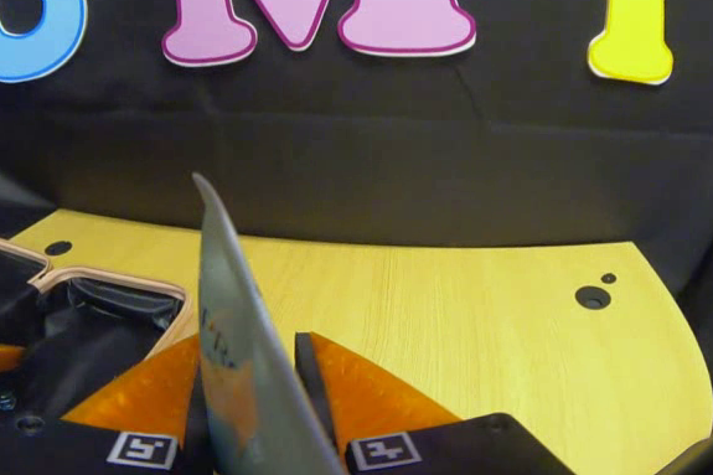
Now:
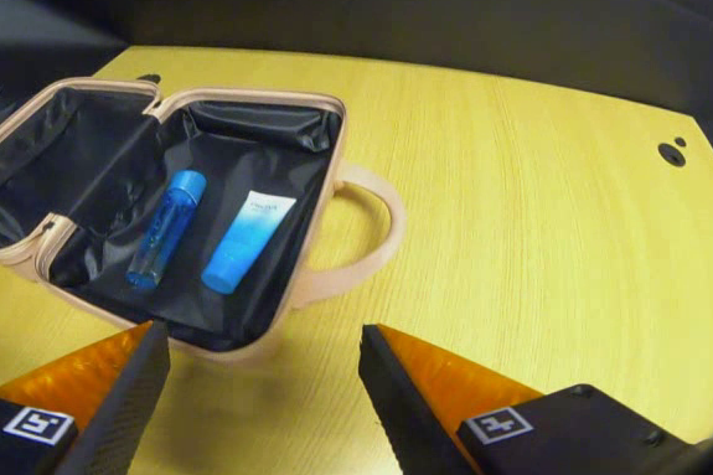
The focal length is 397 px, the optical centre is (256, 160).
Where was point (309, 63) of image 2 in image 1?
[200, 240]
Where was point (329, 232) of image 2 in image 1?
hidden
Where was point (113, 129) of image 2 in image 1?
[7, 290]
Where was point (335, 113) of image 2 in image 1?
[182, 301]
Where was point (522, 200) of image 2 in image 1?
hidden
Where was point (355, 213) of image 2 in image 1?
hidden
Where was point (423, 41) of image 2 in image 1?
[305, 217]
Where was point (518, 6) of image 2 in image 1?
[397, 174]
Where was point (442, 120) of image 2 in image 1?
[311, 301]
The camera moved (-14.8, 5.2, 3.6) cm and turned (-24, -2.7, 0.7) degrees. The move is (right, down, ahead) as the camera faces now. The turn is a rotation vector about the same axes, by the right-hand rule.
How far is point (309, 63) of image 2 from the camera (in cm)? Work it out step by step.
Same point in image 1: (200, 240)
Lens distortion: too large to triangulate
Estimated depth: about 62.4 cm
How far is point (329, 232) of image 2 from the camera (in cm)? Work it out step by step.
Same point in image 1: hidden, so can't triangulate
Estimated depth: about 38.9 cm
